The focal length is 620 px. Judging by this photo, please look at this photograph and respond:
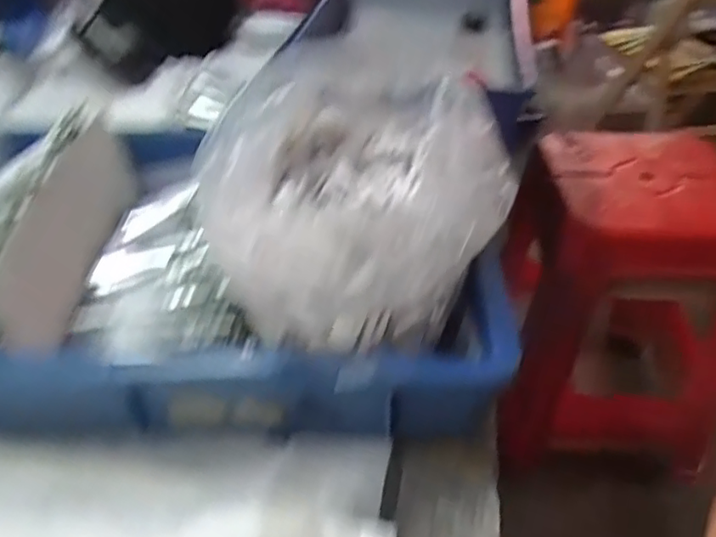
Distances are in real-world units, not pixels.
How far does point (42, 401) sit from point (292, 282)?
0.166 metres

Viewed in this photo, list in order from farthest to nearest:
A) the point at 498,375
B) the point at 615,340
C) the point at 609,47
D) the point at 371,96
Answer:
the point at 609,47
the point at 615,340
the point at 371,96
the point at 498,375

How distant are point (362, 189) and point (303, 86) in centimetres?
8.9

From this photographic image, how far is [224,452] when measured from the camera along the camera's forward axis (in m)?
0.357

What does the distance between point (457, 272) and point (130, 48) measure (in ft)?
2.079

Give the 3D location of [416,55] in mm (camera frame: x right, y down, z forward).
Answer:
(94, -340, 987)

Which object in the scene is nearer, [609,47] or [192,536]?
[192,536]

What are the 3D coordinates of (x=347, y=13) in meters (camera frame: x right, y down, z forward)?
(-0.016, -0.403, 0.975)

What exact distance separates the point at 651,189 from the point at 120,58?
2.439ft

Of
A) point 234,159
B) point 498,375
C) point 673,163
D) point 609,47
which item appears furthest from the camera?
point 609,47

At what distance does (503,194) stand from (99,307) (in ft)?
0.904

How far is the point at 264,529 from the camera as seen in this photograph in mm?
318

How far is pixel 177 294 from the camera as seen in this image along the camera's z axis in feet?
1.359

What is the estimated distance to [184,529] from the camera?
1.065 feet

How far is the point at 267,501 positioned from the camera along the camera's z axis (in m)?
0.331

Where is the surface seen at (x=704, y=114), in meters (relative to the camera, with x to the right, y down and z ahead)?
(1.123, -0.500, 2.001)

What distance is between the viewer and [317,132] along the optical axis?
45.3 cm

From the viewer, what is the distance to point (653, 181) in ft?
2.900

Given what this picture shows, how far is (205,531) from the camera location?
0.322 m

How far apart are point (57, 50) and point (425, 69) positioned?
534 mm

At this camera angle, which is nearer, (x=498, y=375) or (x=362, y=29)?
(x=498, y=375)

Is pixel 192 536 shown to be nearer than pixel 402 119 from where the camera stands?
Yes

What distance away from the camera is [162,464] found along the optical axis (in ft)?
1.155
